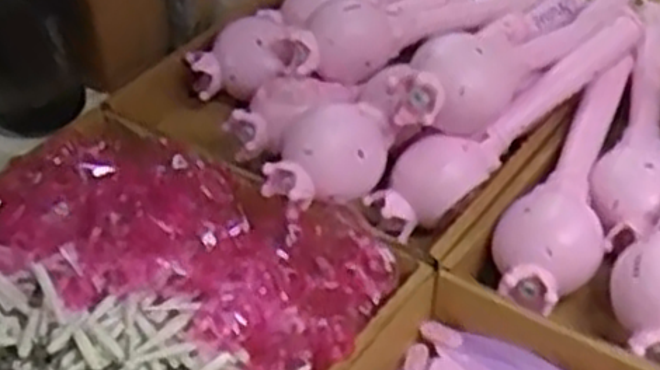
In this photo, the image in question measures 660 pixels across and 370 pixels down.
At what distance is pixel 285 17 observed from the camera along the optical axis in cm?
107.1

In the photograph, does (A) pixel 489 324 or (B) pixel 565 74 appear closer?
(A) pixel 489 324

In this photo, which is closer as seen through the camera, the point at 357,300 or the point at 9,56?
the point at 357,300

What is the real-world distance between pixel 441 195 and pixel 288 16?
0.314m

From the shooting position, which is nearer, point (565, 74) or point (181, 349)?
point (181, 349)

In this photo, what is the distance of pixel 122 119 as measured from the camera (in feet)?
3.166

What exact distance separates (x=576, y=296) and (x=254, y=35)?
416 mm

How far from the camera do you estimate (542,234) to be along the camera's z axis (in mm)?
796

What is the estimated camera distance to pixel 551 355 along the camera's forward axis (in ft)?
2.537

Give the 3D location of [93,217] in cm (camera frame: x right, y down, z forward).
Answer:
(-20.2, 2.8, 84.9)

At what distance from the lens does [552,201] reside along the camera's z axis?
0.825 m

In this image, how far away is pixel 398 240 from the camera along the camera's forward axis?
87.0 cm

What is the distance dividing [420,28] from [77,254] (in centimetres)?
41.2

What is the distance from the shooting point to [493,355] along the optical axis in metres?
0.776

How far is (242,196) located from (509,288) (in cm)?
24.4

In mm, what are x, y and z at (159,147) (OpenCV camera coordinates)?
(-147, -32, 859)

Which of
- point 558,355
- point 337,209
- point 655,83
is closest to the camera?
point 558,355

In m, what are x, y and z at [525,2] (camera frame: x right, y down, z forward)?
(0.205, -0.192, 1.048)

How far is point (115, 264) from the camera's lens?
836mm

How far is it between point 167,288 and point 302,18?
33.8 centimetres

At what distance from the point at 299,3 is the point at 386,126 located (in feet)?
0.825

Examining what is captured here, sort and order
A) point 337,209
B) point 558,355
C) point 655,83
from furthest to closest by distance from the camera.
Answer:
point 655,83 > point 337,209 > point 558,355

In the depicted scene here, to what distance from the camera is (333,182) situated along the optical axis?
0.845 metres
